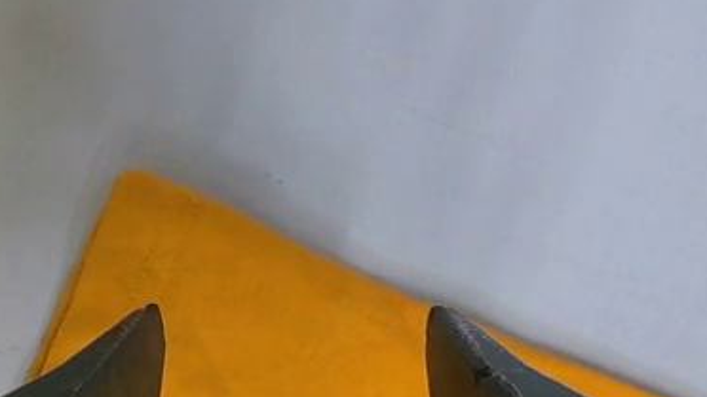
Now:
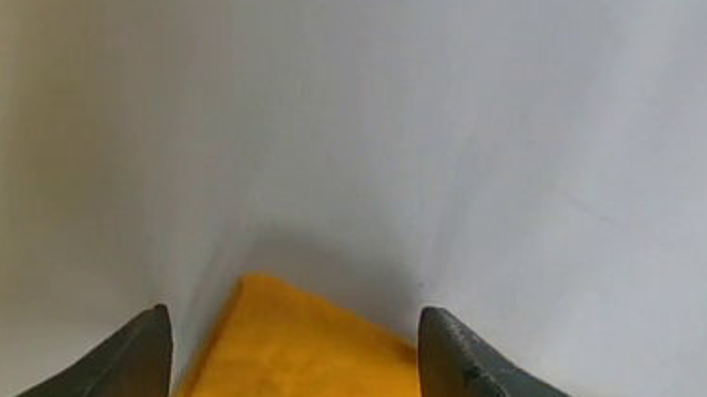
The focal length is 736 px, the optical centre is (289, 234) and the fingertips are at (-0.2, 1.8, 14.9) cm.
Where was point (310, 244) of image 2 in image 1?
[179, 142]
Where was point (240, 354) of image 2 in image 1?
[120, 242]
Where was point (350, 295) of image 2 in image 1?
[213, 184]
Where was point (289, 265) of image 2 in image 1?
[161, 161]
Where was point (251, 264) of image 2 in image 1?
[127, 162]
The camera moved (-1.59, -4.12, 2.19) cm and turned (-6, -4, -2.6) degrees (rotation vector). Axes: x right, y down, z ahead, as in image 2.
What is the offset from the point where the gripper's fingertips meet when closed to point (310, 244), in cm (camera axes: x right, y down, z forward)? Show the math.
In image 1: (179, 142)
Lens distortion: small
With the camera's turn undone = (179, 142) rotated by (6, 4, 2.6) degrees = (236, 60)
Shift in y = 60 − 244 = -184 px
Pixels from centre = 60 − 234 = -174 px
Depth = (focal length × move down − pixels from centre × move ahead) / shift = (736 × (-4.12) − (-174) × 2.19) / (-184) = (-3032.32 − (-381.06)) / (-184) = -2651.26 / (-184) = 14.4 cm
Right of the camera = (x − centre x) × depth / focal length = (310 − 289) × 14.4 / 736 = 0.4 cm
Down from the camera = (y − centre y) × depth / focal length = (244 − 234) × 14.4 / 736 = 0.2 cm
Offset = (right, down, depth) − fingertips = (0.4, 0.2, 14.4) − (-0.2, 1.8, 14.9) = (0.6, -1.6, -0.5) cm
Between the fingers? maybe
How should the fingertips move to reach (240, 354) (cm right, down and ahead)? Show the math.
In image 1: (120, 242)
Lens distortion: small
With the camera's turn undone = (120, 242) rotated by (6, 4, 2.6) degrees = (174, 159)
Shift in y = 159 − 354 = -195 px
Pixels from centre = 159 − 234 = -75 px
Depth = (focal length × move down − pixels from centre × move ahead) / shift = (736 × (-4.12) − (-75) × 2.19) / (-195) = (-3032.32 − (-164.25)) / (-195) = -2868.07 / (-195) = 14.7 cm
Right of the camera = (x − centre x) × depth / focal length = (240 − 289) × 14.7 / 736 = -1.0 cm
Down from the camera = (y − centre y) × depth / focal length = (354 − 234) × 14.7 / 736 = 2.4 cm
Offset = (right, down, depth) − fingertips = (-1.0, 2.4, 14.7) − (-0.2, 1.8, 14.9) = (-0.8, 0.6, -0.2) cm
Between the fingers? yes
